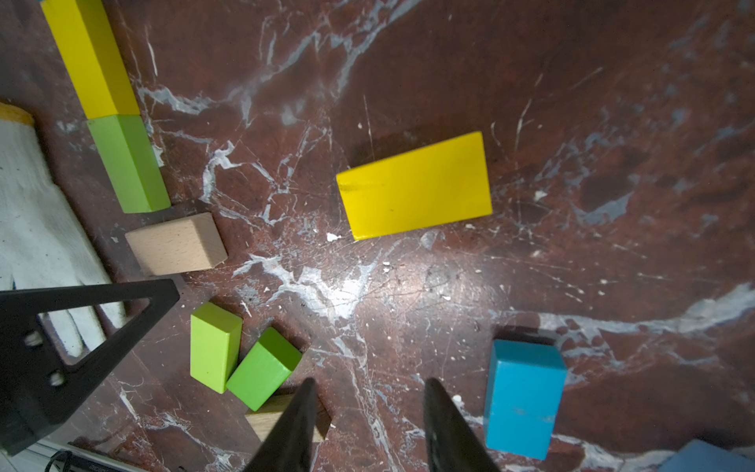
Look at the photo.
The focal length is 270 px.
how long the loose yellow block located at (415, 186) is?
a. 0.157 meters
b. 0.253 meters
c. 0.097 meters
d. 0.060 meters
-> d.
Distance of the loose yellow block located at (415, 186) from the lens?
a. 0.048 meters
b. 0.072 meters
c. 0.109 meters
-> c.
